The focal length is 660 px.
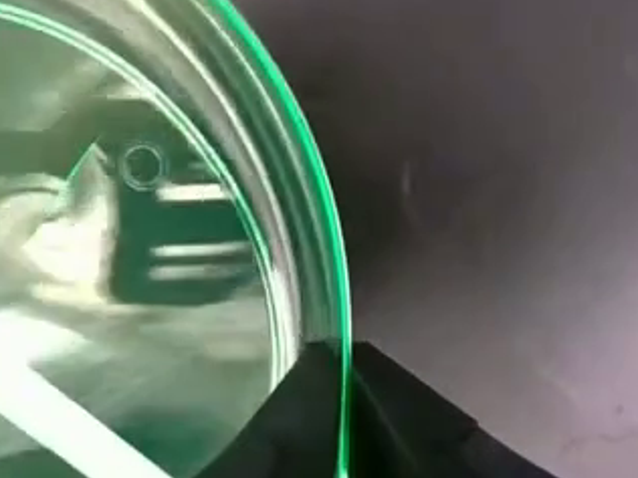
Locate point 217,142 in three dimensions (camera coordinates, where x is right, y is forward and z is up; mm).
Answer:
(-19, 123, 18)

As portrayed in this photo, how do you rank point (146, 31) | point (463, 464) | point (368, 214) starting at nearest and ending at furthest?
1. point (463, 464)
2. point (146, 31)
3. point (368, 214)

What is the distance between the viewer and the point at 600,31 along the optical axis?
0.135 metres

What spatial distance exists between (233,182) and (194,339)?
33 millimetres

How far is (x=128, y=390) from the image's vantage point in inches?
5.11

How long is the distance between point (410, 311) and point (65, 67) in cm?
8.6

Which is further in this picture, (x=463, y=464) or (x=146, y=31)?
(x=146, y=31)

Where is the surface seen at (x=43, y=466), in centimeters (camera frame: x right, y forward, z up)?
(-5.7, 12.9, -4.7)

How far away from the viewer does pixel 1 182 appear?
0.397 feet

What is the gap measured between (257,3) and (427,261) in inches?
2.48

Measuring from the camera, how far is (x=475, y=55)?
132mm

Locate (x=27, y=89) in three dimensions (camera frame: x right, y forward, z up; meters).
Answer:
(-0.054, 0.118, 0.028)

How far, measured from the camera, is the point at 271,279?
0.129 metres

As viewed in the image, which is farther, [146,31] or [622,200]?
[622,200]

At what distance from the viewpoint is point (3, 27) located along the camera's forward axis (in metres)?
0.116

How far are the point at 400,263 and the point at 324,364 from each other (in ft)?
0.169

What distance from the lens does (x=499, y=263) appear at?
0.476 ft

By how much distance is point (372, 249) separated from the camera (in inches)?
5.50

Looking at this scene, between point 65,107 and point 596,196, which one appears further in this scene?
point 596,196

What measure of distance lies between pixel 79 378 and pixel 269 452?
76 mm

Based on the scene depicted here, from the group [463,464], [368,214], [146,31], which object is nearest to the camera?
[463,464]

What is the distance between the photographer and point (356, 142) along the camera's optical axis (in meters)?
0.133
